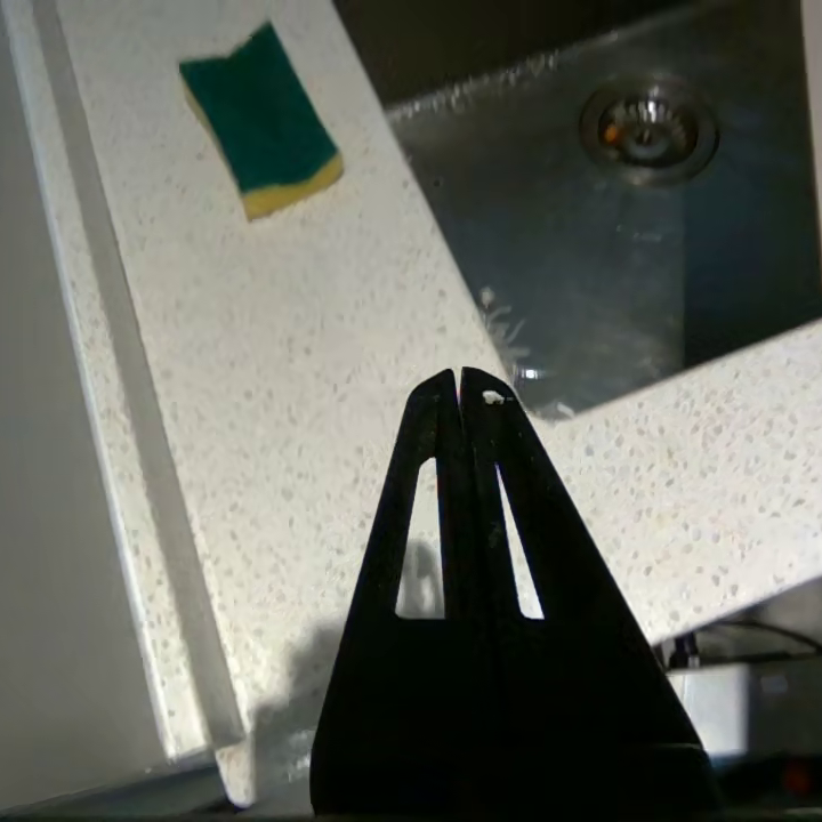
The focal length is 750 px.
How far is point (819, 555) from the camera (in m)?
0.298
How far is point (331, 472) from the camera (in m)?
0.330
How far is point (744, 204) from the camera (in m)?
0.602
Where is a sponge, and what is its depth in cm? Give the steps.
Pixel: (243, 87)
Opposite edges: (217, 143), (307, 97)
Size in pixels = √((307 − 217)² + (143 − 97)²) = 101 px
Real size ≈ 5.0 cm
Distance = focal length × real size / size in pixels = 750 × 5.0 / 101 = 37.1 cm
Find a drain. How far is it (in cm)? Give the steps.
Pixel: (650, 127)
Opposite edges: (580, 132), (717, 132)
Size in pixels = 717 − 580 = 137 px
Real size ≈ 11.6 cm
Distance = focal length × real size / size in pixels = 750 × 11.6 / 137 = 63.5 cm
